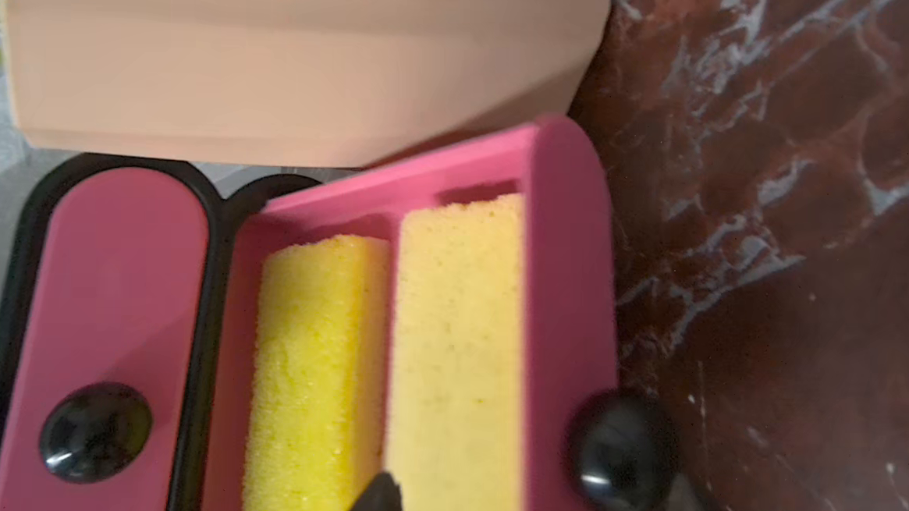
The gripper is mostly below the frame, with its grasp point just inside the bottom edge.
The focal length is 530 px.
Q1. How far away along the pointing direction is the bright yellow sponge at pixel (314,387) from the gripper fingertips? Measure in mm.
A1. 79

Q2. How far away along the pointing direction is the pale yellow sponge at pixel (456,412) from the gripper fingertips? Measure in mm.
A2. 44

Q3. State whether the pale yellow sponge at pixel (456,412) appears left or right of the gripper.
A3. left

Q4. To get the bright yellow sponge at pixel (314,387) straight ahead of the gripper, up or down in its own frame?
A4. down

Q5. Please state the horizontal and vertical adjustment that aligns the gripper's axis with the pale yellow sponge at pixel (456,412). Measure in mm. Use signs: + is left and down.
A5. (21, 28)

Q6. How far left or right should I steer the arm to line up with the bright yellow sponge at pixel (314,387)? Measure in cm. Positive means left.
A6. 7.9

